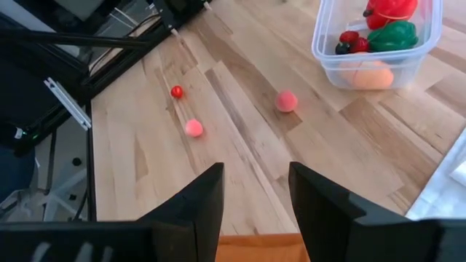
gripper-frame vertical shift to the small dark round fruit @ (344, 46):
up by 5.1 cm
hand move to the green pepper:
right by 18.0 cm, up by 6.2 cm, forward by 21.5 cm
the small dark round fruit @ (344, 46) side-to-side offset:
right by 14.1 cm
